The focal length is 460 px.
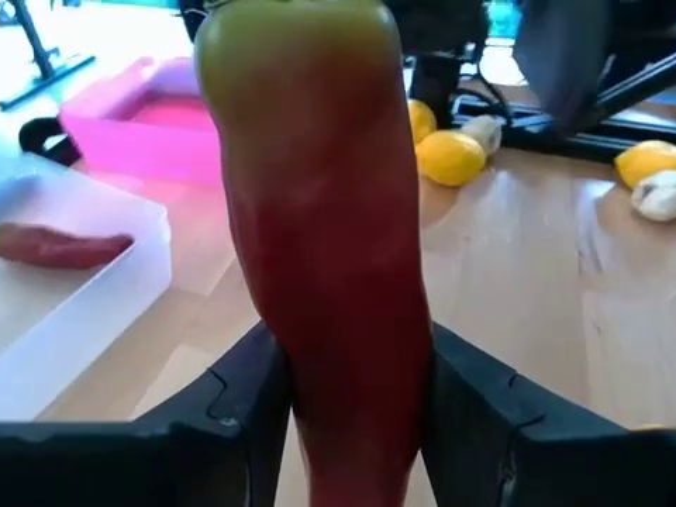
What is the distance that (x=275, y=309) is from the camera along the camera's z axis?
0.267ft

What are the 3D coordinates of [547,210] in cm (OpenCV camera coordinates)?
(19.9, -4.1, 44.9)

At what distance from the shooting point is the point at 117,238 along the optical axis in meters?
0.361

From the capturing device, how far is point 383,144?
2.83 inches

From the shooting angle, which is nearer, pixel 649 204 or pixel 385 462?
pixel 385 462

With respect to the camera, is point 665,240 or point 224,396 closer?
point 224,396

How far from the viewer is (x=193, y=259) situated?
38.8 centimetres

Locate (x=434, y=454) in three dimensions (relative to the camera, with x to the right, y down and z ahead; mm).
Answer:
(18, 38, 87)

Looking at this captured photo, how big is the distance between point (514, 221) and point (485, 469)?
1.312 feet

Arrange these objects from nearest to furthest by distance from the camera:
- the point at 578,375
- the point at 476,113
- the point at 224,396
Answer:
the point at 224,396 → the point at 578,375 → the point at 476,113

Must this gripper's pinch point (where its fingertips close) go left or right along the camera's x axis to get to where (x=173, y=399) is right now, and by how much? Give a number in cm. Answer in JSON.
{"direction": "left", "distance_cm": 2.6}

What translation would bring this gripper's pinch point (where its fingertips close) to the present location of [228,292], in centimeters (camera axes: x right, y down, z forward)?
(-9.1, 1.1, 25.3)

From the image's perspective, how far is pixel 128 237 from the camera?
1.191 feet

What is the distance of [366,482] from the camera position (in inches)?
3.72

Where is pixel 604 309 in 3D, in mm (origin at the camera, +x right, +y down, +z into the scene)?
(204, 43, 361)

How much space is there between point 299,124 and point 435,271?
33.3 cm

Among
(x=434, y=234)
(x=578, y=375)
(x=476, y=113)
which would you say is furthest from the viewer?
(x=476, y=113)

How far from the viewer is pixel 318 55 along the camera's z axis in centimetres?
6.5

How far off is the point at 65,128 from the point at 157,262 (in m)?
0.234

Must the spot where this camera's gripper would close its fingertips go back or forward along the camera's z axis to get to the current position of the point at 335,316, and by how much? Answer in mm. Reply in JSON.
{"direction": "back", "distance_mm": 30}

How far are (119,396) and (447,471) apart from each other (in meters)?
0.274

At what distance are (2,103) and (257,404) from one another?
3050mm

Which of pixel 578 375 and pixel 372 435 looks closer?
pixel 372 435

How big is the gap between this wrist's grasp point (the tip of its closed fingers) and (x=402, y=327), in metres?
0.029

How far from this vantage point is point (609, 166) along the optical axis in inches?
19.89

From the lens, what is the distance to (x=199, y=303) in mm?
353

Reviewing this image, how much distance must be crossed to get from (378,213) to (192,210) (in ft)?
1.290
